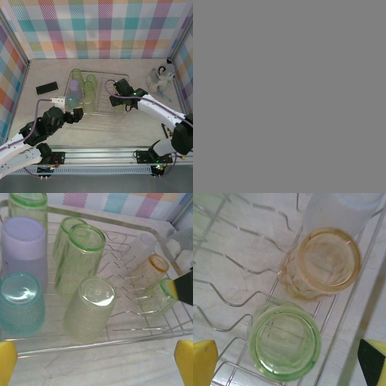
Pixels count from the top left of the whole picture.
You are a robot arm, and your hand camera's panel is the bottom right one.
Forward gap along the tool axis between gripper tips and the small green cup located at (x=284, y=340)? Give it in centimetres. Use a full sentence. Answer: Moving straight along its axis, the tool tip reaches the level of the small green cup located at (x=284, y=340) after 10.1 cm.
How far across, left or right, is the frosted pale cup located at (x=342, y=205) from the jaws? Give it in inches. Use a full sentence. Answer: I need to move sideways to line up with the frosted pale cup located at (x=342, y=205), and the move is 1.9 in to the right.
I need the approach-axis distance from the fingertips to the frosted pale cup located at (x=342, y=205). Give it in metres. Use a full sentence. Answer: The forward offset of the frosted pale cup located at (x=342, y=205) from the gripper's fingertips along the gripper's axis is 0.092 m.
